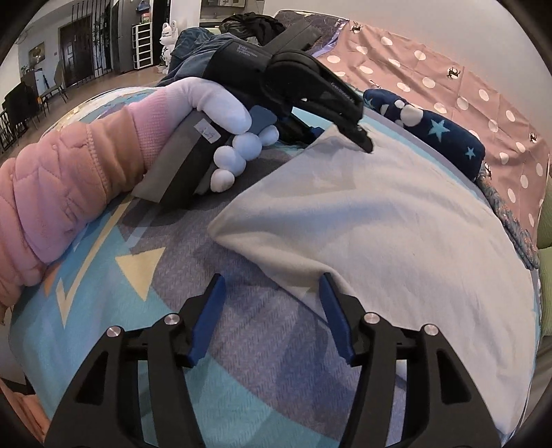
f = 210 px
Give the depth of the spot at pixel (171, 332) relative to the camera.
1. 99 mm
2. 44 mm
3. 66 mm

3. 66 mm

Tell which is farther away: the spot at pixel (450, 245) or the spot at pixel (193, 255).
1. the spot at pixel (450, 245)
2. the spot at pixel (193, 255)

1. the spot at pixel (450, 245)

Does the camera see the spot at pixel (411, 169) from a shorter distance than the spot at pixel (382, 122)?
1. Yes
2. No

1. Yes

